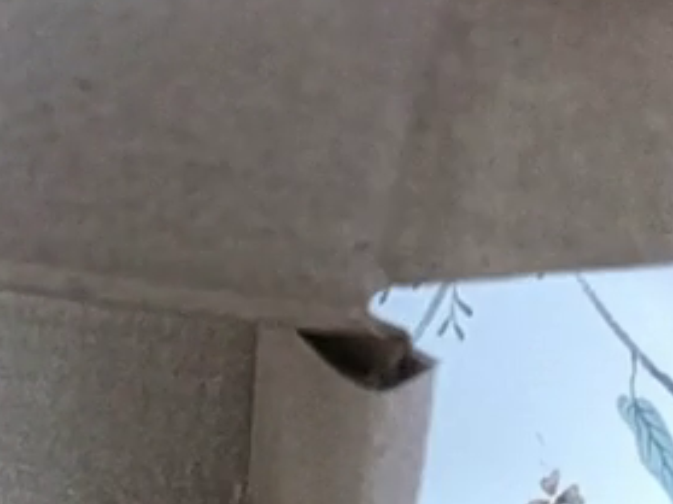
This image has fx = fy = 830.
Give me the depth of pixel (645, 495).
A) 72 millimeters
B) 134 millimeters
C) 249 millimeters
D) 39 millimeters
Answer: B
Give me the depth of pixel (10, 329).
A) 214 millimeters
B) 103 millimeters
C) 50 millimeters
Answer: B
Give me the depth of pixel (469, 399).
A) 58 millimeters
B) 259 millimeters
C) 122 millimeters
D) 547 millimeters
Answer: C
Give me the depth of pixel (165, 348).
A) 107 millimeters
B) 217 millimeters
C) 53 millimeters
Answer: A
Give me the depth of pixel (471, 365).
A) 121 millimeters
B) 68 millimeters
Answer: A
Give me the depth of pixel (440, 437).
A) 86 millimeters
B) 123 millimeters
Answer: B
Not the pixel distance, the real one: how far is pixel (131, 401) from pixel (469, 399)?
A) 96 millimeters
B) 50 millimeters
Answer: B
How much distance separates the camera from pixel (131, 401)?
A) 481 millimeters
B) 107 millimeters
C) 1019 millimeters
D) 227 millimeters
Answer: B
